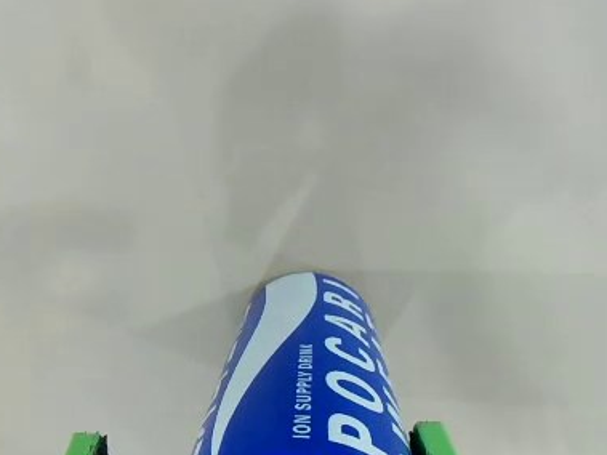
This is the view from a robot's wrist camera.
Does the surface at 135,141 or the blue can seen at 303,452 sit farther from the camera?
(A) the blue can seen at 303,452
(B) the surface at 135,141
(B)

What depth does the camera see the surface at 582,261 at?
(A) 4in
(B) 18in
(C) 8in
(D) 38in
(C)

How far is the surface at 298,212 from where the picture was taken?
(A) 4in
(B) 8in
(B)

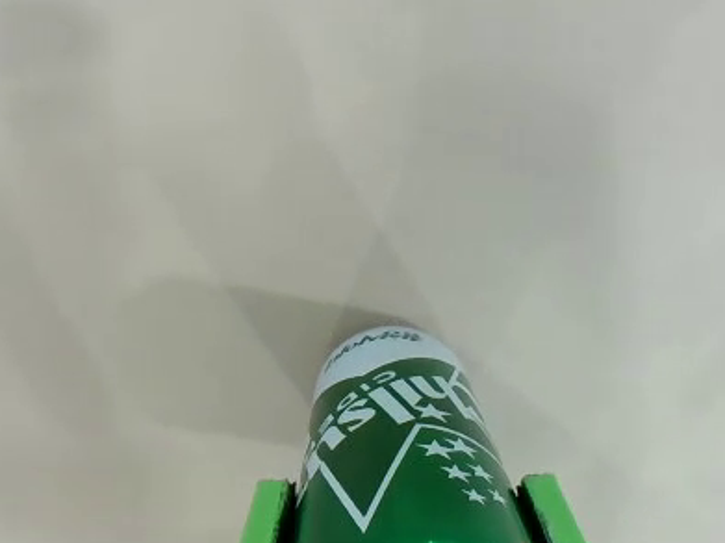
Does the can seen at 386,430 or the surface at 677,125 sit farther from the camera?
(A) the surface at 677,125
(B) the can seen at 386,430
(A)

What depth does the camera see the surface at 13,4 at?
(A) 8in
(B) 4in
(A)

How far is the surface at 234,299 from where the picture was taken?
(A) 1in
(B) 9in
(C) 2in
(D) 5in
(B)

